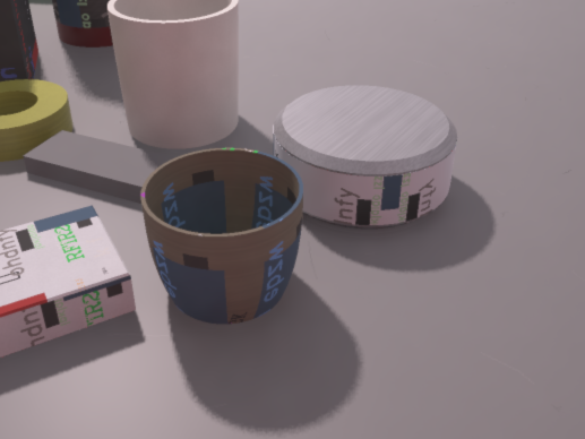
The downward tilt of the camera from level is 36 deg.
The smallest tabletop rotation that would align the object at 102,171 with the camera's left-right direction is 23 deg.
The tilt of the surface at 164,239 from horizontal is 89 deg.
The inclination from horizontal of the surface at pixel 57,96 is 0 deg.
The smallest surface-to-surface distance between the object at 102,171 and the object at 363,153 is 5 cm.
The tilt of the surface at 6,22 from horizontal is 90 deg.
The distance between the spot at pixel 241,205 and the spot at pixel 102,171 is 8 cm.
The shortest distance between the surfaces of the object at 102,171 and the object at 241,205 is 4 cm.
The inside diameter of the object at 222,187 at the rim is 6 cm.
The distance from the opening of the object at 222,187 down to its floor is 4 cm.
